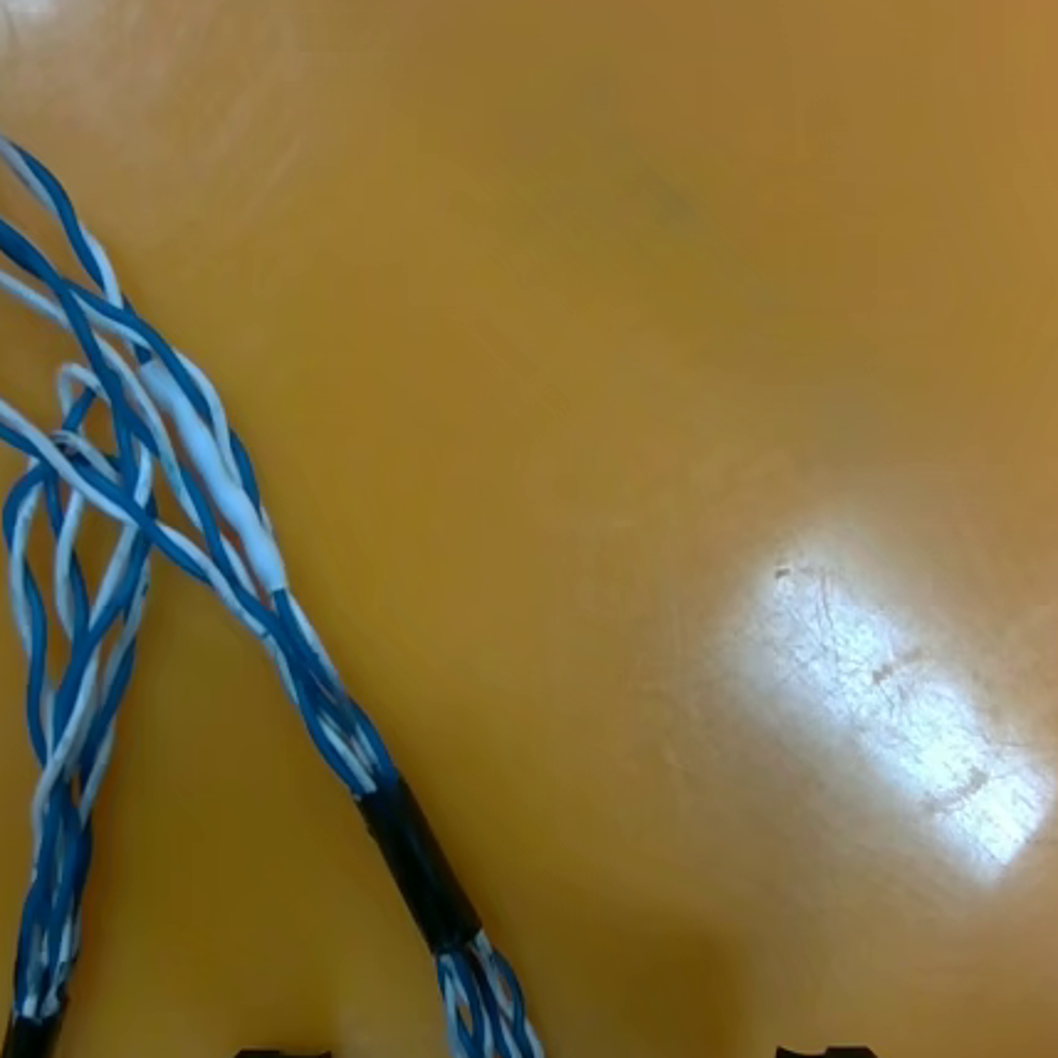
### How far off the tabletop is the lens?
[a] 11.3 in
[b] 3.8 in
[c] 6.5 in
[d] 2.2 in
b

